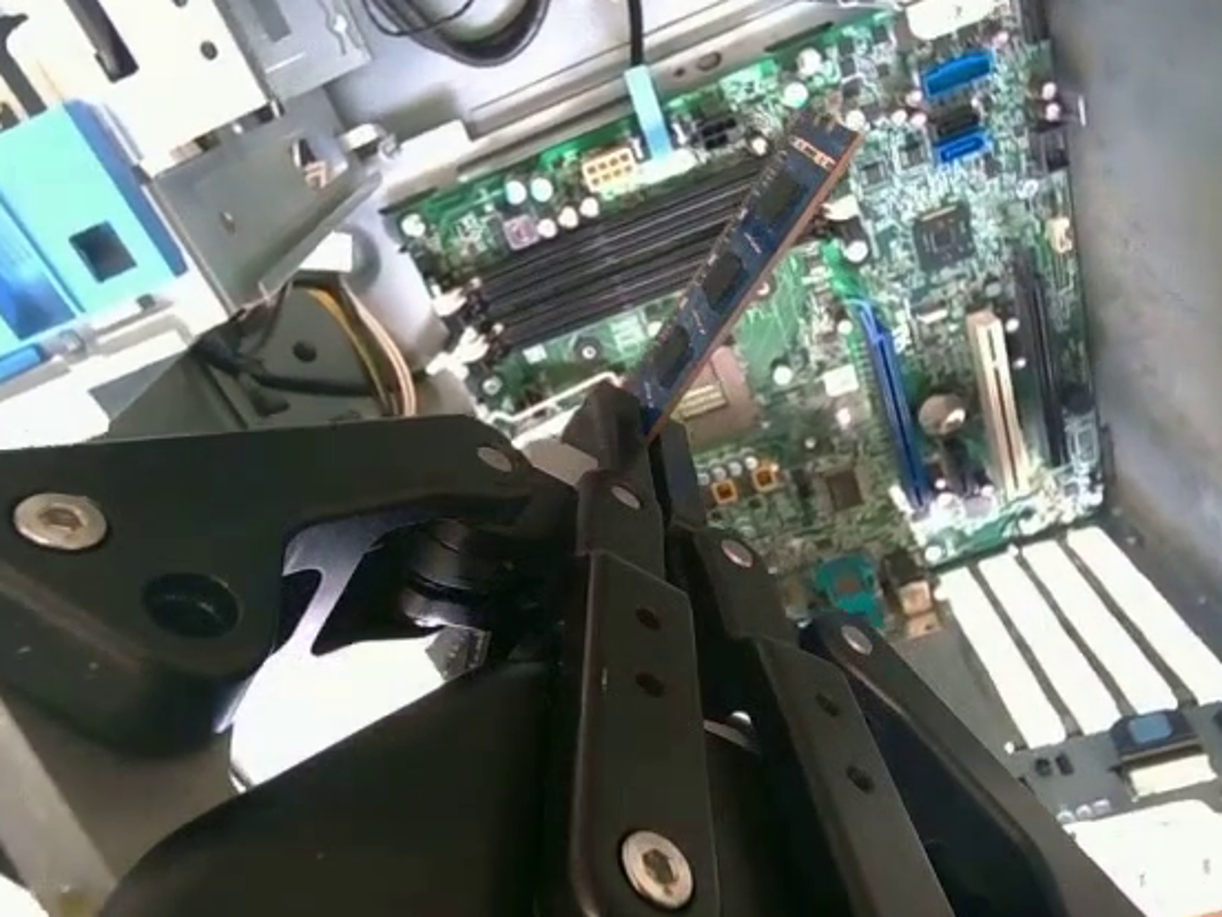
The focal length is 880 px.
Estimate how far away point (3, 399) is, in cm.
20.9
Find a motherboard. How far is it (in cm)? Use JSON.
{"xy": [893, 417], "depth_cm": 36.9}
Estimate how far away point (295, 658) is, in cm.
9.3
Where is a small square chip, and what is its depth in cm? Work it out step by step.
Location: (946, 229)
Endpoints: (914, 247), (971, 228)
Span in pixels = √((971 - 914)² + (247 - 228)²) = 60 px
Real span ≈ 2.2 cm
Depth = focal length × real span / span in pixels = 880 × 2.2 / 60 = 32.3 cm
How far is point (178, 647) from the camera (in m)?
0.065
